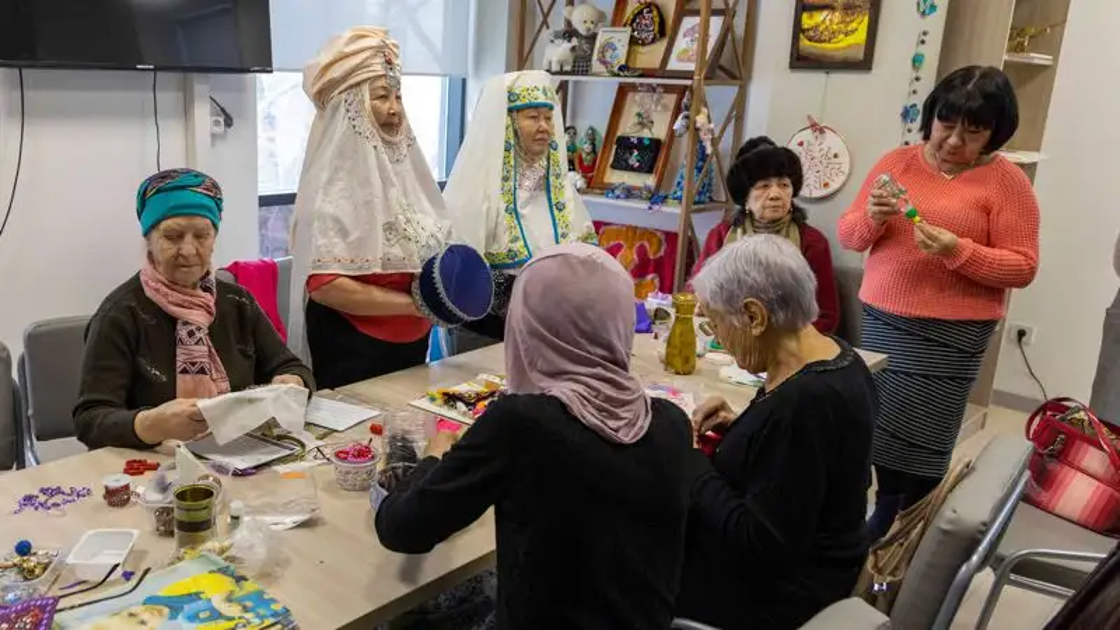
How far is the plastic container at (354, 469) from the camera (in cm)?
153.1
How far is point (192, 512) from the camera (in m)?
1.30
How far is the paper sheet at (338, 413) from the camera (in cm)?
186.5
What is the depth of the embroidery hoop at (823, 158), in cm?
335.4
